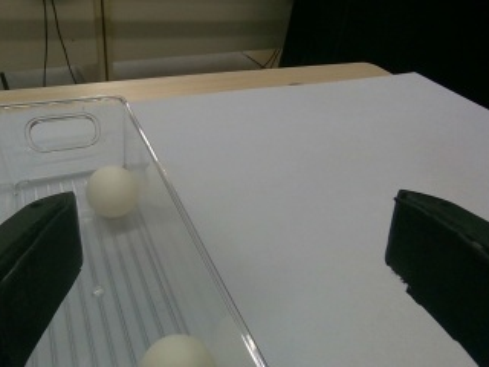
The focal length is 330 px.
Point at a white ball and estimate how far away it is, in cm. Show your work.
Location: (110, 190)
Endpoints: (87, 197), (136, 187)
Size in the image = sqrt((136 - 87)^2 + (197 - 187)^2) = 50 px
Actual size ≈ 3.7 cm
Depth = focal length * actual size / size in the image = 330 * 3.7 / 50 = 24.4 cm
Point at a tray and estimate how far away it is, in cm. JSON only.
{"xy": [148, 294], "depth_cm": 22.2}
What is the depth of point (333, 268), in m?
0.26
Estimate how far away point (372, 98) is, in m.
0.50
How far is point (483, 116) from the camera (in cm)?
50.8
